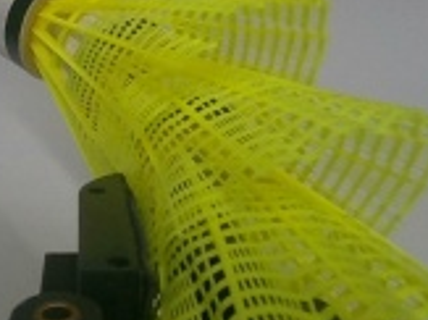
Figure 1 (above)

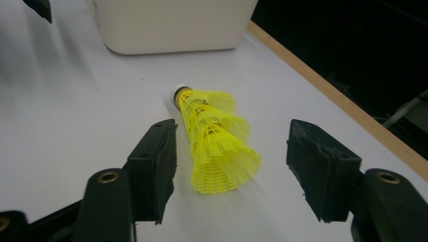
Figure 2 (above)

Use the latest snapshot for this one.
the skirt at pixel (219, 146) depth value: 19 centimetres
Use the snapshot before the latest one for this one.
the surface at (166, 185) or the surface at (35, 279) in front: The surface at (166, 185)
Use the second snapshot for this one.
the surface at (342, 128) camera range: 34 centimetres
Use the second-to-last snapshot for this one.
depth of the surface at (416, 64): 29 centimetres
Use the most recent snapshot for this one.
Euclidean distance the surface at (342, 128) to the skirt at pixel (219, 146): 24 centimetres
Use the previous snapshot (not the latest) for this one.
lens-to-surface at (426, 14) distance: 33 centimetres
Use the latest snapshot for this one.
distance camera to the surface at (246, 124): 22 centimetres
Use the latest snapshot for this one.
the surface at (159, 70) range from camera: 31 centimetres
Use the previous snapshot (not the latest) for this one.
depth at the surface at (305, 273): 8 centimetres
